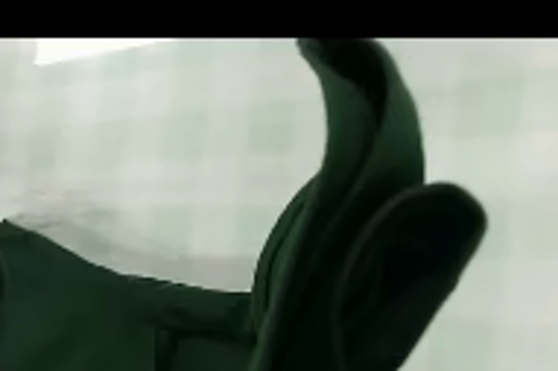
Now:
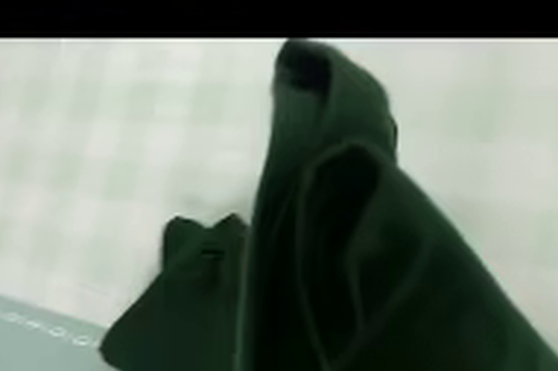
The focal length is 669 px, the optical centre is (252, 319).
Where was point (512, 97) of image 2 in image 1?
[290, 111]
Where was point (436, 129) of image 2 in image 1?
[234, 148]
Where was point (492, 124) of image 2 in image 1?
[278, 137]
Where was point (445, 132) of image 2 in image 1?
[242, 150]
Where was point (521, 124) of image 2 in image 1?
[301, 133]
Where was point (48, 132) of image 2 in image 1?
out of view
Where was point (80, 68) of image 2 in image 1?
out of view
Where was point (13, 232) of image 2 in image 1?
out of view
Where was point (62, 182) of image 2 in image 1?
out of view
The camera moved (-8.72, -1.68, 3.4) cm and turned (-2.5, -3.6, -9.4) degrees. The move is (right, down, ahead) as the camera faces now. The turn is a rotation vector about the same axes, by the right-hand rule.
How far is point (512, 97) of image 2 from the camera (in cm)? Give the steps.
Same point in image 1: (290, 111)
Lens distortion: small
Without the rotation = (290, 111) rotated by (2.5, 3.6, 9.4) degrees = (370, 90)
Parallax in x = 370 − 512 = -142 px
Pixels from centre = 370 − 252 = 118 px
Depth = (focal length × move right − pixels from centre × move ahead) / parallax = (669 × (-8.72) − 118 × 3.4) / (-142) = (-5833.68 − 401.2) / (-142) = -6234.88 / (-142) = 43.9 cm
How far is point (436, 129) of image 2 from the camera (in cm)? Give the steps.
Same point in image 1: (234, 148)
Lens distortion: small
Without the rotation = (234, 148) rotated by (2.5, 3.6, 9.4) degrees = (307, 119)
Parallax in x = 307 − 436 = -129 px
Pixels from centre = 307 − 252 = 55 px
Depth = (focal length × move right − pixels from centre × move ahead) / parallax = (669 × (-8.72) − 55 × 3.4) / (-129) = (-5833.68 − 187) / (-129) = -6020.68 / (-129) = 46.7 cm
